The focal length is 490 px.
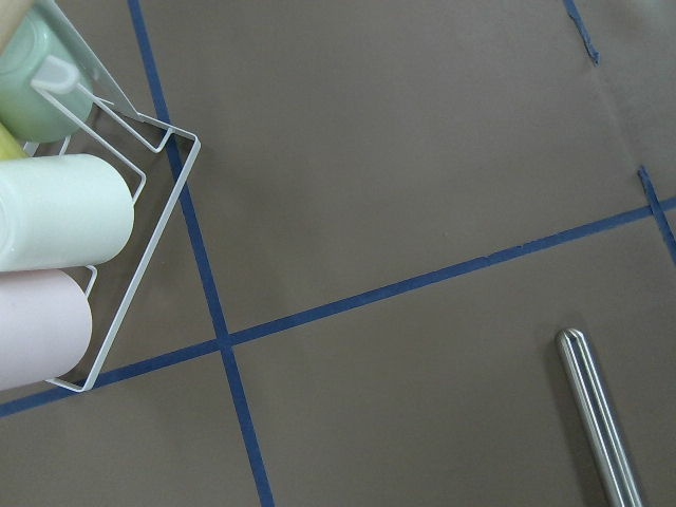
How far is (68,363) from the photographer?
0.30 meters

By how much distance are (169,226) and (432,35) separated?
0.977 feet

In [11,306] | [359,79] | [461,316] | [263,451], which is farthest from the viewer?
[359,79]

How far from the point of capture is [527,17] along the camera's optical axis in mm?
470

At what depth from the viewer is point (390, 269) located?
1.382 ft

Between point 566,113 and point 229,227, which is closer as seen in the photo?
point 229,227

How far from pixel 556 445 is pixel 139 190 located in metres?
0.41

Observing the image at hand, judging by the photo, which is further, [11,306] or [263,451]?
[263,451]

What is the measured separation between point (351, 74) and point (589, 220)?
0.826 feet

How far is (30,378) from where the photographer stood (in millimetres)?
285

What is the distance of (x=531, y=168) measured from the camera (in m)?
0.44

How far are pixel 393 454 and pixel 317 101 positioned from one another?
309mm

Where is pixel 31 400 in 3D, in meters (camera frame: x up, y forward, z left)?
(-0.114, 0.386, 0.243)

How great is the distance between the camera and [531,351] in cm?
41.6

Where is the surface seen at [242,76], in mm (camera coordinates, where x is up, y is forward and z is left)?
(162, 443, 87)

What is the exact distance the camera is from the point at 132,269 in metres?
0.41

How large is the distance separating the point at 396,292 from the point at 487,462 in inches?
6.12

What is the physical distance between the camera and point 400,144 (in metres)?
0.44

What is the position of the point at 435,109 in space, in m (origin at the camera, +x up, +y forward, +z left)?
(0.134, 0.448, -0.089)

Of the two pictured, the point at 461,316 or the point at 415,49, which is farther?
the point at 415,49

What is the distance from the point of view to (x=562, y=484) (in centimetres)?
39.8

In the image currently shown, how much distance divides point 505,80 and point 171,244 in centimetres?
33.6

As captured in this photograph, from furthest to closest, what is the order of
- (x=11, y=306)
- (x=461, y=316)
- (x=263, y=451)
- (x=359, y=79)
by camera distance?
(x=359, y=79) > (x=461, y=316) > (x=263, y=451) > (x=11, y=306)
